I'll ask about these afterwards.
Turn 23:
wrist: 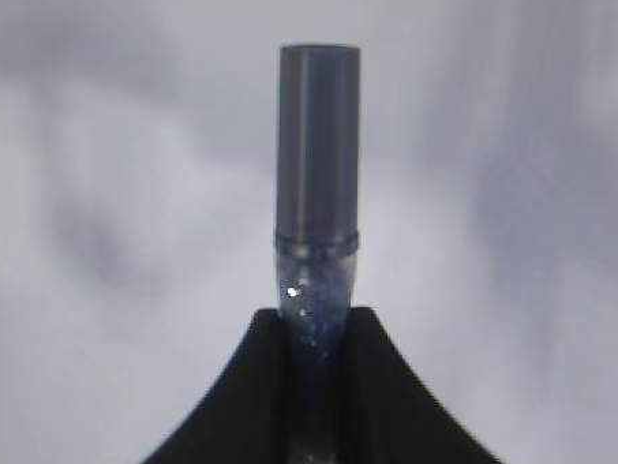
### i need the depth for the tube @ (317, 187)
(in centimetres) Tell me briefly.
The camera is 10.1 cm from the tube @ (317, 187).

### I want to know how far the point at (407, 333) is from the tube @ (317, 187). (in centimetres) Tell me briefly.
Looks like 9.1 cm.

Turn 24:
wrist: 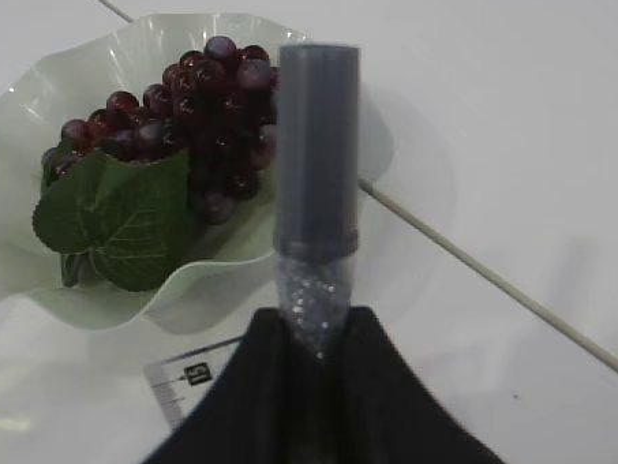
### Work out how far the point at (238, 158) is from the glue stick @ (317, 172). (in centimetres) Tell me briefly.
My estimate is 24.8 cm.

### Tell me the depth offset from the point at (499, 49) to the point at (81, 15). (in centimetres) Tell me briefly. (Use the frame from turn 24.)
Approximately 13.8 cm.

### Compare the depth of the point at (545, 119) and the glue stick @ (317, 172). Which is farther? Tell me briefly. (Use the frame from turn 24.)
The point at (545, 119) is farther.

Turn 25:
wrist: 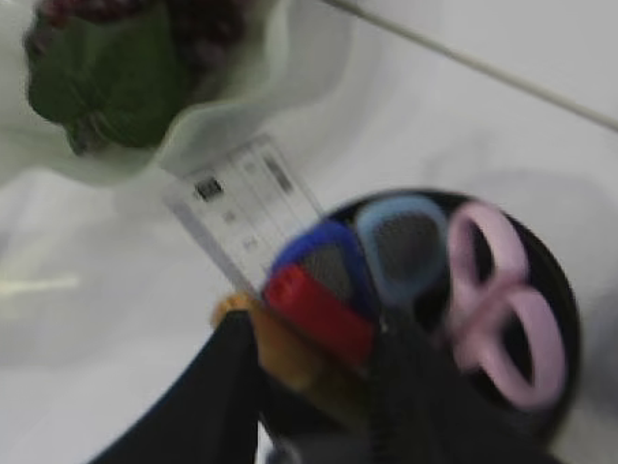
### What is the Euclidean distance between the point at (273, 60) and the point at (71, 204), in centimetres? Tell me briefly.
My estimate is 14.0 cm.

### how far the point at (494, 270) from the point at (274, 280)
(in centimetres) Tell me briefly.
5.2 cm or so.

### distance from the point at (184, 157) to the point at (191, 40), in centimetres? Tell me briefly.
Best guess: 5.9 cm.

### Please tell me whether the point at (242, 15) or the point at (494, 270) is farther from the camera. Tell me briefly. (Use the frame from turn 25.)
The point at (242, 15).

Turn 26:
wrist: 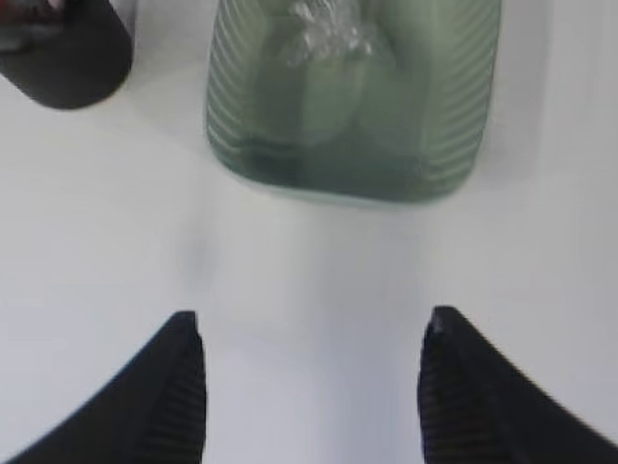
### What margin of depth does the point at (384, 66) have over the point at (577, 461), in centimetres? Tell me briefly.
The gap is 37.1 cm.

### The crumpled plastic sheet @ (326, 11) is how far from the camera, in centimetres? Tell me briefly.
It's roughly 44.8 cm from the lens.

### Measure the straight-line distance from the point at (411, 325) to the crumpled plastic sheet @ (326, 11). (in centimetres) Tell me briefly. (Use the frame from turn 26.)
I'd say 21.7 cm.

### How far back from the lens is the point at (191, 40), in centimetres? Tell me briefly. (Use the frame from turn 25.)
Somewhere near 33.2 cm.

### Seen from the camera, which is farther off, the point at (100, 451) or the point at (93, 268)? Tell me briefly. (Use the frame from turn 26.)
Farther: the point at (93, 268)

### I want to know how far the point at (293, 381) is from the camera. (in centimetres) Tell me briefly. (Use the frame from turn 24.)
11.2 cm or so.

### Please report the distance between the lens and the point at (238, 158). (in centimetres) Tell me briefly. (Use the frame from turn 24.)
It's 34.5 cm away.

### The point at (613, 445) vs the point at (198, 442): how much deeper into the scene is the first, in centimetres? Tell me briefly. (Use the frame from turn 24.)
Roughly 17.6 cm farther from the camera.

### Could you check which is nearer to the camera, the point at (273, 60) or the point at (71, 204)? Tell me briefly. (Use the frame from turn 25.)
Should be the point at (273, 60).

